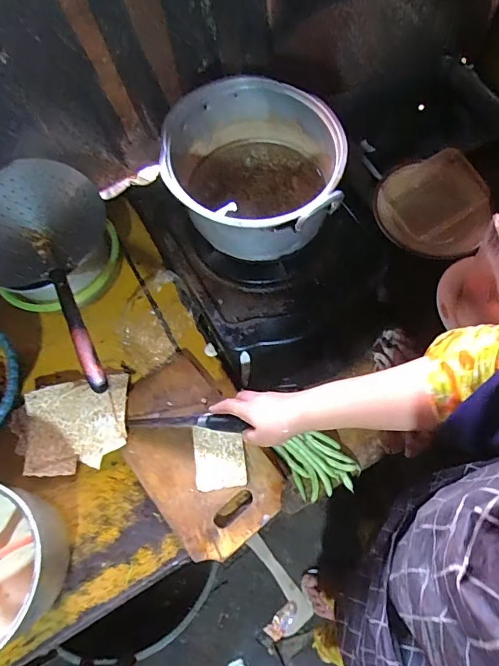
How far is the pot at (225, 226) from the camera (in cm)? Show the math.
Opposite edges: (159, 165), (346, 165)
Physical size ≈ 25.9 cm
Size in pixels = 346 - 159 = 187 px
Focal length ≈ 430 px
Depth = focal length × physical size / size in pixels = 430 × 25.9 / 187 = 59.6 cm
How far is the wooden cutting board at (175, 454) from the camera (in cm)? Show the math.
Opposite edges: (136, 381), (250, 539)
Physical size ≈ 27.7 cm
Size in pixels = √((250 - 136)² + (539 - 381)²) = 195 px
Depth = focal length × physical size / size in pixels = 430 × 27.7 / 195 = 61.1 cm
